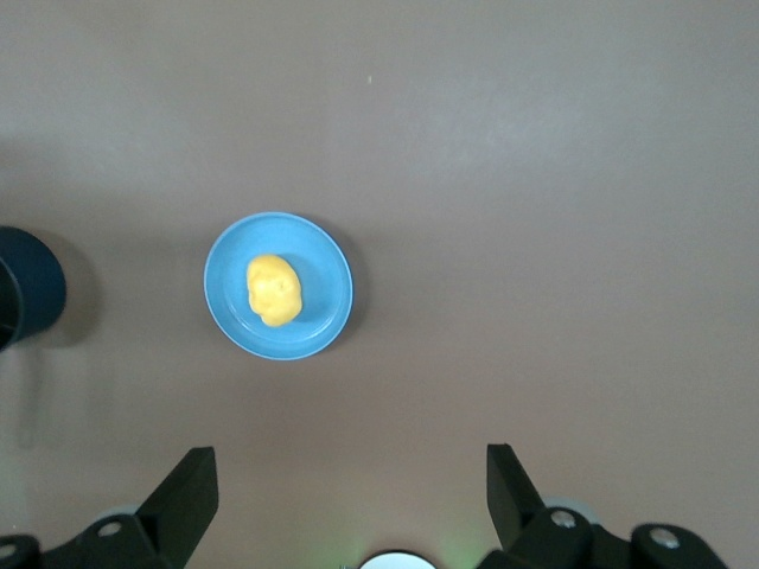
- How far should the end effector advance along its axis to be level with the lumpy yellow potato at (275, 299), in cm? No need to be exact. Tell me briefly.
- Close to 40 cm.
- How big is the sideways gap from the hand to the lumpy yellow potato at (275, 299), and which way, in cm? No need to be exact. Tell me briefly.
- Roughly 12 cm to the left for the lumpy yellow potato at (275, 299).
